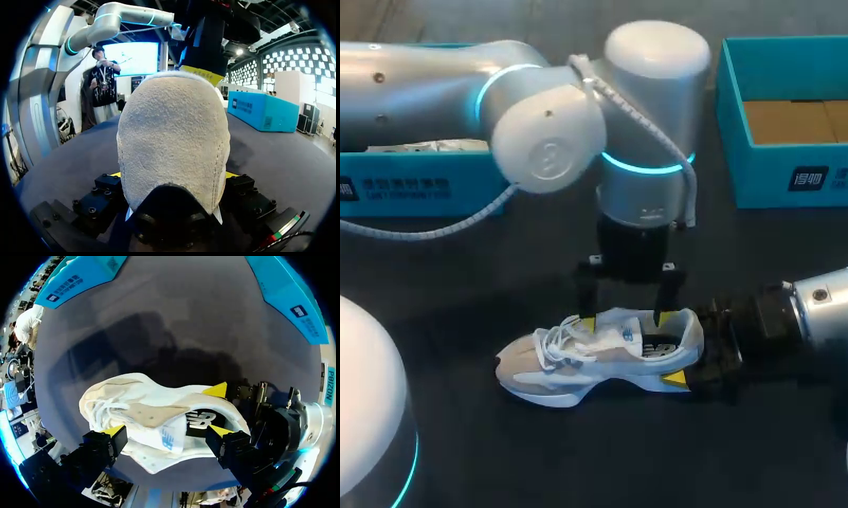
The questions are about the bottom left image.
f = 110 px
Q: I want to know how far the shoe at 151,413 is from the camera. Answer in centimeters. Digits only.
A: 10.6
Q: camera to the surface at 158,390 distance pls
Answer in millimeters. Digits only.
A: 149
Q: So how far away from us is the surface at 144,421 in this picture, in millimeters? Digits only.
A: 100
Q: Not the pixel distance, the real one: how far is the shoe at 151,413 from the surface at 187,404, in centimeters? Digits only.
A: 3.8
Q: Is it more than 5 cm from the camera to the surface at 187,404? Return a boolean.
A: True
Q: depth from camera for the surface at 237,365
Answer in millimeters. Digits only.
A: 181
